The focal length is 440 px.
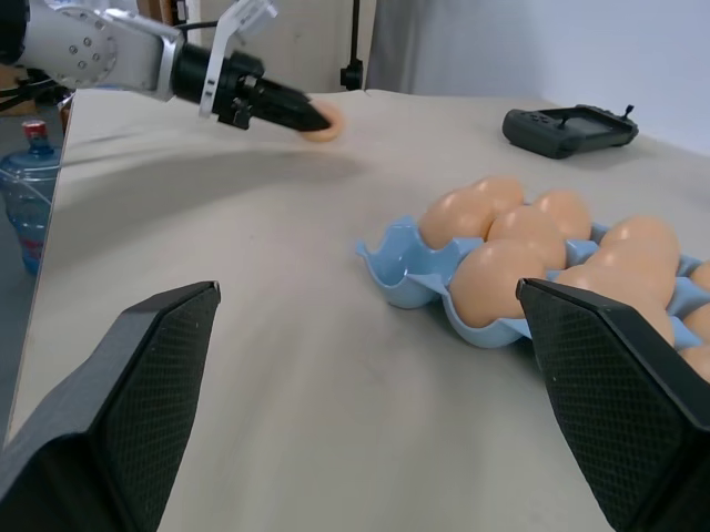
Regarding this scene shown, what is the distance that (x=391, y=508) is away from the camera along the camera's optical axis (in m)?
0.151

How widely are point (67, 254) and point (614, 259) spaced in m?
0.307

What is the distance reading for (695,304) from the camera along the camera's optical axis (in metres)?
0.200

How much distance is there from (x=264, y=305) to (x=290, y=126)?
0.232m

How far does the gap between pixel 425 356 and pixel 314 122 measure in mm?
277

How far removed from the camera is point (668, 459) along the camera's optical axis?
5.8 cm

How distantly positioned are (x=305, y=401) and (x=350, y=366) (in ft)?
0.099

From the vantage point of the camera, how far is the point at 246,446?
16.7 cm

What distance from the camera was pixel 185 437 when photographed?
80mm

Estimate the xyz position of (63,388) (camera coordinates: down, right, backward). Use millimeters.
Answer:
(17, -39, -60)

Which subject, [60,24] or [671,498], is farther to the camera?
[60,24]

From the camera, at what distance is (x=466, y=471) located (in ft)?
0.542

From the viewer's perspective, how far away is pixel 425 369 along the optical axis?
211 millimetres

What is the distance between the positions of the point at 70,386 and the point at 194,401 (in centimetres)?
2.9

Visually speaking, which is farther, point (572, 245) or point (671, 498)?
point (572, 245)

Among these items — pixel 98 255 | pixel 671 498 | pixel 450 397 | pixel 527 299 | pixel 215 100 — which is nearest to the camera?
pixel 671 498

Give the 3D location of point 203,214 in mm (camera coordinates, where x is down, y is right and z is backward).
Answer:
(-37, -108, -332)

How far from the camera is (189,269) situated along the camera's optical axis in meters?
0.265

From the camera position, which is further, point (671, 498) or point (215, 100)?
point (215, 100)

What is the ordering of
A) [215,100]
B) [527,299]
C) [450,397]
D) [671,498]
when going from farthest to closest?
[215,100] → [450,397] → [527,299] → [671,498]

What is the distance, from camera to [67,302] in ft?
0.754

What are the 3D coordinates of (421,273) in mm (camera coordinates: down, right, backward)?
(5, 41, -240)

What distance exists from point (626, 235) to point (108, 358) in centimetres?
24.8
